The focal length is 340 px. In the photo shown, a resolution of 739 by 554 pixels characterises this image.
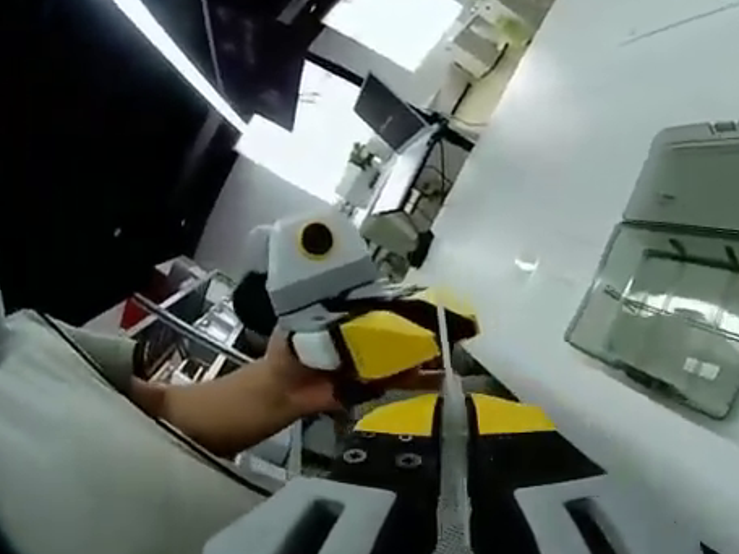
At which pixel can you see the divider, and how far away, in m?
(451, 426), 0.101 m

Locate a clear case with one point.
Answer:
(694, 276)

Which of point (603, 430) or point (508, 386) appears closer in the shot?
point (603, 430)

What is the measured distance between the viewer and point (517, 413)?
0.301 feet

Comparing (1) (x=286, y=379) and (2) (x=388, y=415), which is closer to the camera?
(2) (x=388, y=415)

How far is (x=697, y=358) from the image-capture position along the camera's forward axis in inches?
6.09

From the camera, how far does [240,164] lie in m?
4.162

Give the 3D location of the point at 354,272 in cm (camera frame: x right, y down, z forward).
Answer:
(-1.1, -0.3, 23.9)

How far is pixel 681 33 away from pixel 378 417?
568mm

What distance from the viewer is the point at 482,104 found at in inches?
139.15

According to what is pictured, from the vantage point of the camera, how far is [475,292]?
519 millimetres

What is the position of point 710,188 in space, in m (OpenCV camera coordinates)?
(0.269, -0.066, 0.164)

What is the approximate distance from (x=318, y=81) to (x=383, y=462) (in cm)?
473.8

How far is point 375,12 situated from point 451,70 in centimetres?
150.1

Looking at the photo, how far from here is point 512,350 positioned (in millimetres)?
374

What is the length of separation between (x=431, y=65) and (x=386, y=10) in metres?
1.152

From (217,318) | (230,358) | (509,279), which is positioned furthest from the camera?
(217,318)

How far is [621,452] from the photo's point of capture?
0.612 feet

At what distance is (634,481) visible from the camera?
16.3cm
